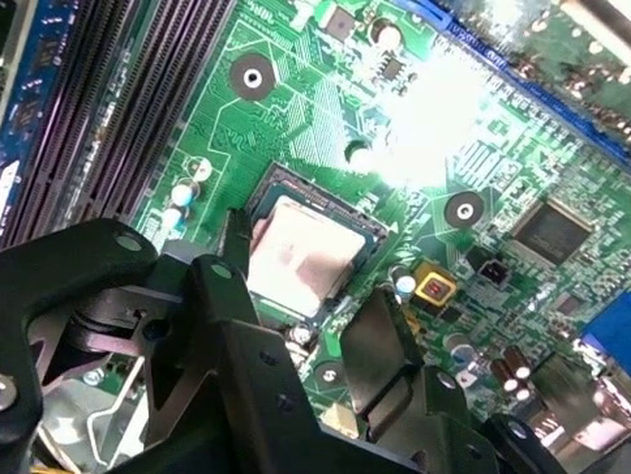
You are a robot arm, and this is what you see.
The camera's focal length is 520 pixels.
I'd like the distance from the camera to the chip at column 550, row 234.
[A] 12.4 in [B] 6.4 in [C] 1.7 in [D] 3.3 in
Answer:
[B] 6.4 in
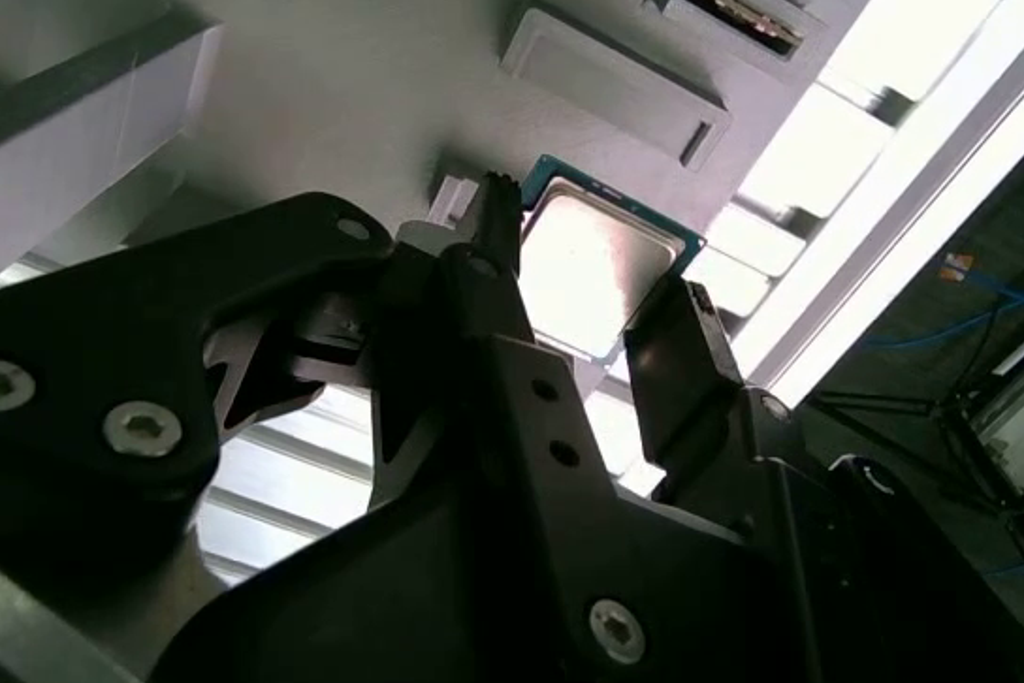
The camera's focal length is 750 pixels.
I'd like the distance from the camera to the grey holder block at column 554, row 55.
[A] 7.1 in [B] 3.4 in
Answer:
[A] 7.1 in
